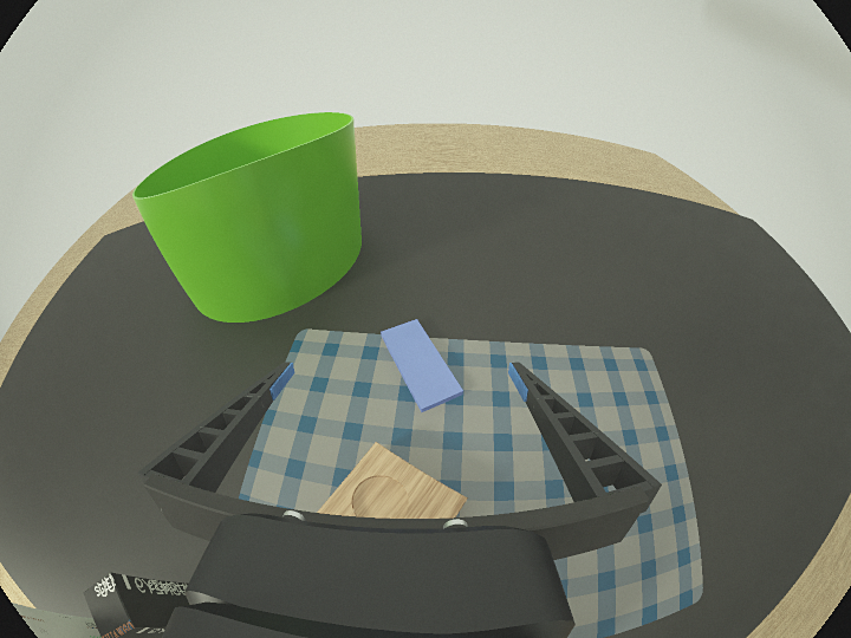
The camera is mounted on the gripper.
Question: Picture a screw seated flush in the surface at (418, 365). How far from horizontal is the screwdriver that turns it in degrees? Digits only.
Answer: 90

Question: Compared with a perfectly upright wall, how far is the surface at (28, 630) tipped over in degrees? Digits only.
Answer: 0

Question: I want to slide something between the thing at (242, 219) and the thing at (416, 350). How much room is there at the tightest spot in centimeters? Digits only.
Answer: 8

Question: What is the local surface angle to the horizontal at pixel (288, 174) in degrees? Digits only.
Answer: 89

